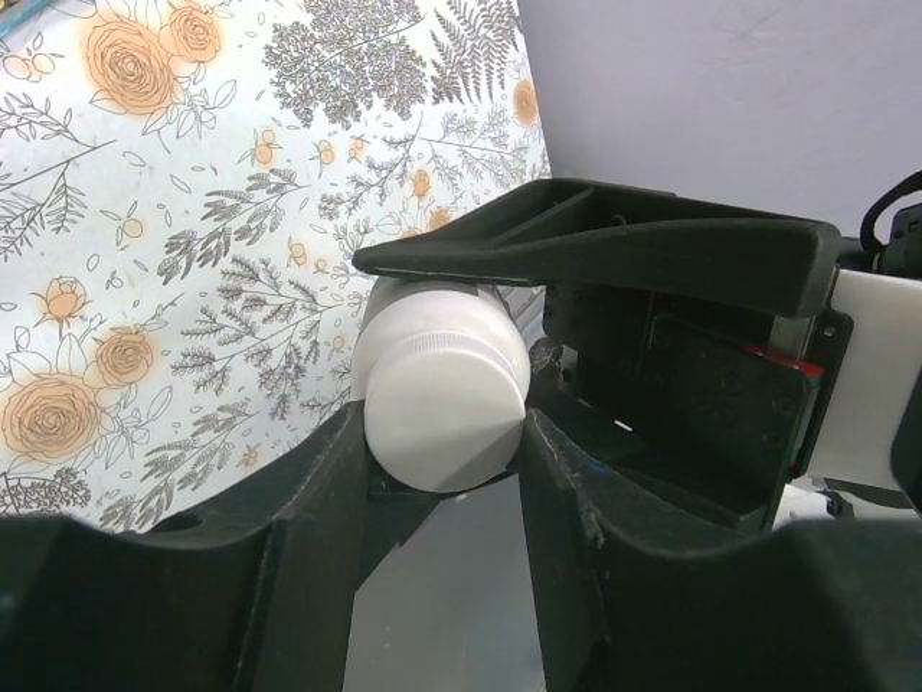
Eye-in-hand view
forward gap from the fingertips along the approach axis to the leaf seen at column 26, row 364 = 0.072 m.
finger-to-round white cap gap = 0.016 m.
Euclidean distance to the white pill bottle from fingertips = 0.024 m.
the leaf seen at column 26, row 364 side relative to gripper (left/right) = Left.
